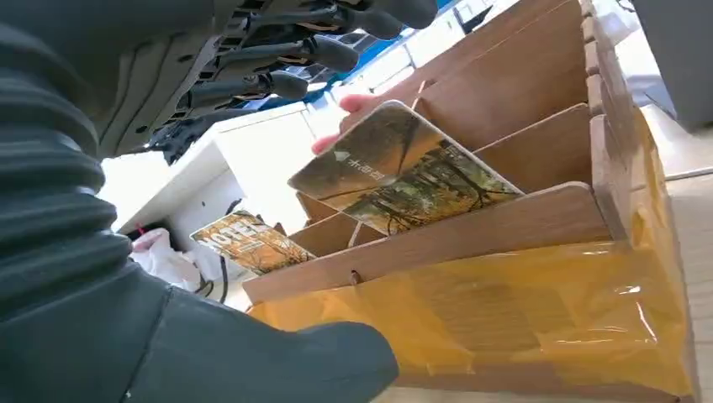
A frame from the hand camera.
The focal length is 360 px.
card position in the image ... <403, 168>
